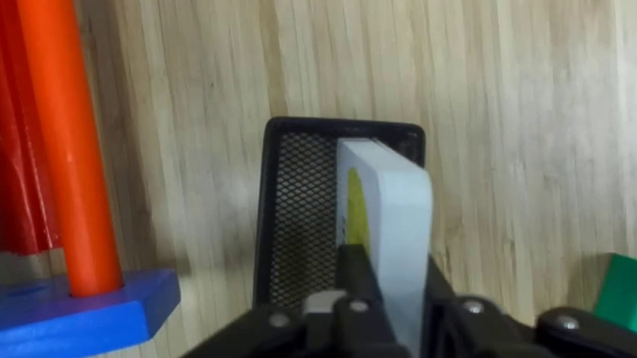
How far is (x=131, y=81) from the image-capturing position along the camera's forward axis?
10.56 inches

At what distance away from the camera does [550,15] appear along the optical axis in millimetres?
272

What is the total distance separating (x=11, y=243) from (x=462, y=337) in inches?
8.94

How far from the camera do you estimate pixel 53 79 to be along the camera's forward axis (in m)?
0.20

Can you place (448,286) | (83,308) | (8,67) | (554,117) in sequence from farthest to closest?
(554,117)
(8,67)
(83,308)
(448,286)

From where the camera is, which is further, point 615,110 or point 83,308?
point 615,110

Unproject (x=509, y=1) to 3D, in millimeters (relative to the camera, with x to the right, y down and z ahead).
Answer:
(88, -82, 271)

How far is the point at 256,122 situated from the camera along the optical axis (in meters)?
0.27

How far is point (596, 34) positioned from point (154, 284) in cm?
22.8

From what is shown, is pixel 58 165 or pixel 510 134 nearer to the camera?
pixel 58 165

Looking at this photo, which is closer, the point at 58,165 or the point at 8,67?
the point at 58,165

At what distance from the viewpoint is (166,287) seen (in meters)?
0.22

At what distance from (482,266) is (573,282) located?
4.5 cm

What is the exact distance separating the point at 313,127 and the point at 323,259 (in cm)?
6.2

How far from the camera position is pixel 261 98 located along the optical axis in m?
0.27

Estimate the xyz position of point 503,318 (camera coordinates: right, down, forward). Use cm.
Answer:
(4.1, 3.1, 12.5)

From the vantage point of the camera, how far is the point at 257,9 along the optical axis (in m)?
0.27

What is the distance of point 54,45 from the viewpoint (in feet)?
0.66

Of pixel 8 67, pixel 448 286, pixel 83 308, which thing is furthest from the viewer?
pixel 8 67

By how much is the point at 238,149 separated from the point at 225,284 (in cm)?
6.7

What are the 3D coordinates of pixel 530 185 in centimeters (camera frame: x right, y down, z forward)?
(10.1, 0.3, 27.6)

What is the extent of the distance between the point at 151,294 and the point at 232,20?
0.449ft

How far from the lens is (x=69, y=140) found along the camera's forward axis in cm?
20.2
